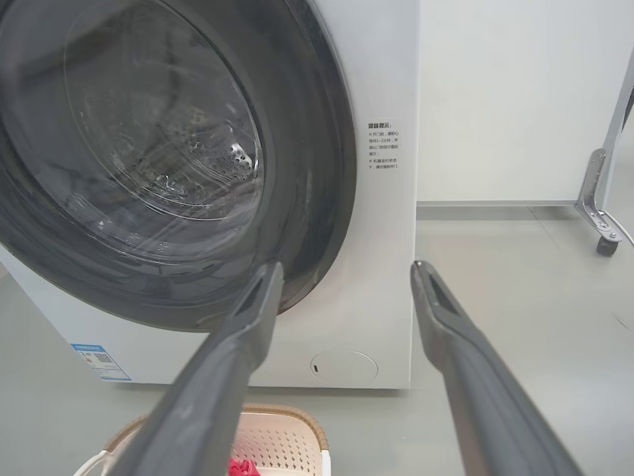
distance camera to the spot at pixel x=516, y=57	0.77 m.
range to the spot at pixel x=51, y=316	0.58 m.
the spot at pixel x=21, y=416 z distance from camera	0.67 m.
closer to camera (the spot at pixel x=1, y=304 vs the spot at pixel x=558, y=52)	The spot at pixel x=558, y=52.
